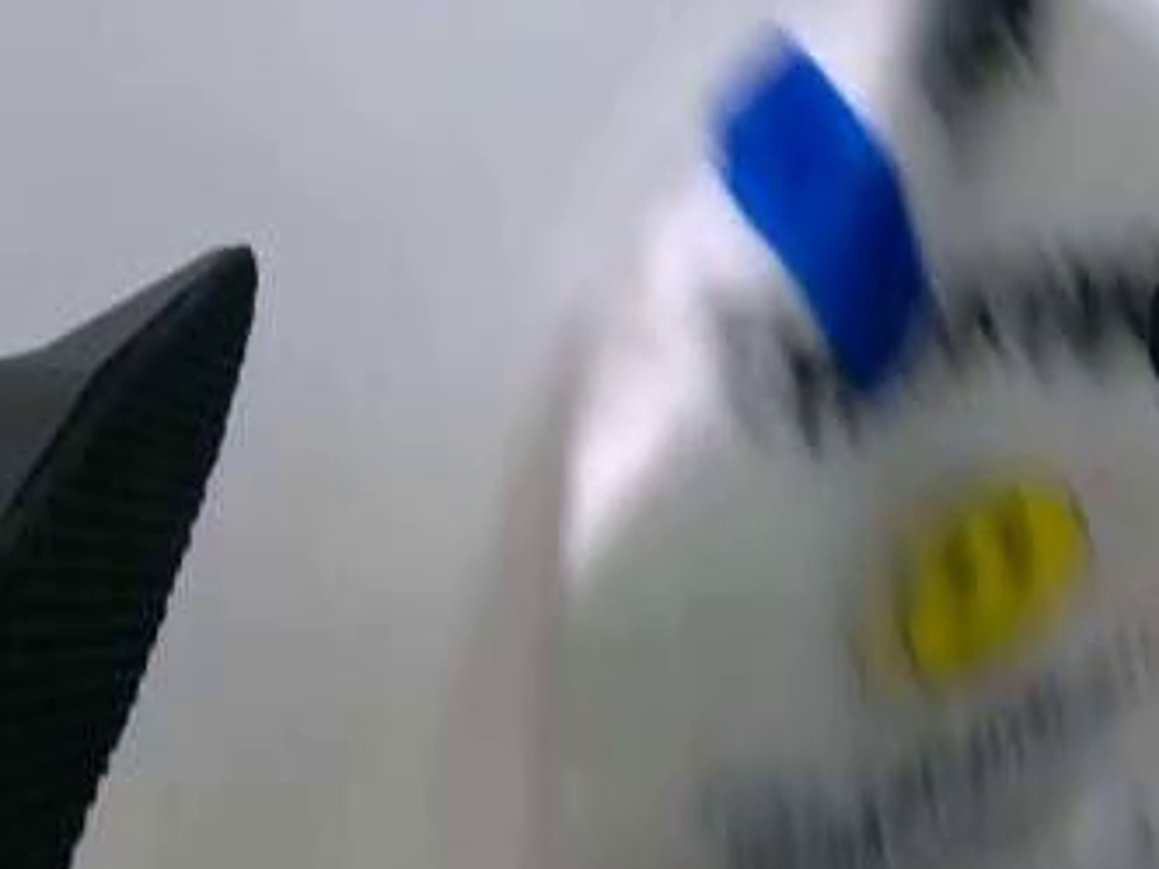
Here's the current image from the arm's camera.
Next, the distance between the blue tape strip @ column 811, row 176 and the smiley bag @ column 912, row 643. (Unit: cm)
Roughly 14.9 cm.
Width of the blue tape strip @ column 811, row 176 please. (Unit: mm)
Roughly 51 mm.
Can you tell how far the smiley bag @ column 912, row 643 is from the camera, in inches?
Roughly 17.5 in.
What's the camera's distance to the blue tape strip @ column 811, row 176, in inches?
Roughly 15.7 in.
